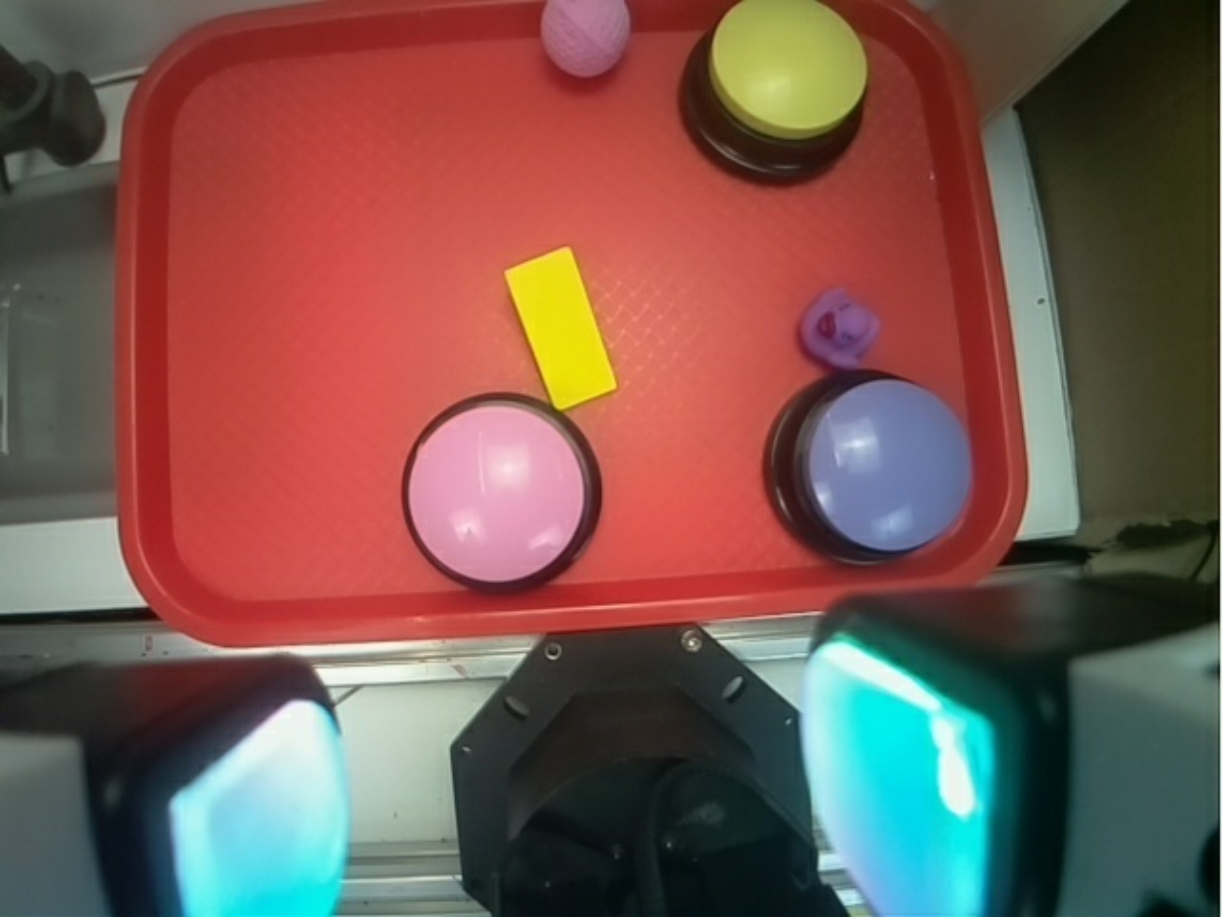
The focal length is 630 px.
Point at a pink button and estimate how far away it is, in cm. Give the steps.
Pixel: (501, 490)
Edges: (502, 394), (502, 589)
Size in pixels = 589 - 394 = 195 px
Physical size ≈ 8.1 cm
Depth = focal length * physical size / size in pixels = 630 * 8.1 / 195 = 26.2 cm
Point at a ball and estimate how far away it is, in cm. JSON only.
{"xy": [587, 31], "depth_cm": 28.4}
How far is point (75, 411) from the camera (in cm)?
29.8
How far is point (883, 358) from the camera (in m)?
0.296
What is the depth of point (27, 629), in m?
0.294
